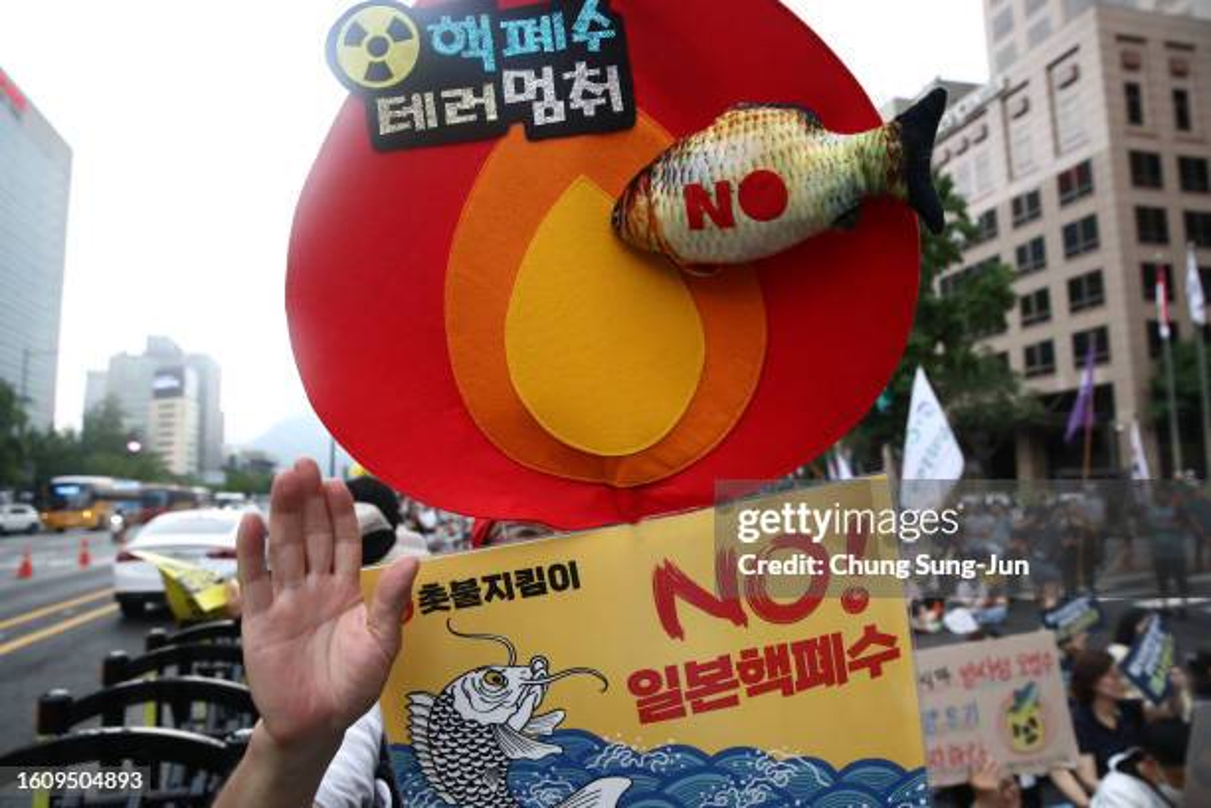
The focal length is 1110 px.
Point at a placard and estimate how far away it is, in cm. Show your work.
Location: (994, 707)
Opposite edges: (923, 709), (1067, 706)
Size in the image = √((1067 − 923)² + (709 − 706)²) = 144 px
Real size ≈ 38.0 cm
Distance = focal length × real size ÷ size in the image = 1110 × 38.0 ÷ 144 = 292.9 cm
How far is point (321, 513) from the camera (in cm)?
138.9
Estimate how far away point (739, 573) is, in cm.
139.0
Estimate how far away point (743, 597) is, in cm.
139.1
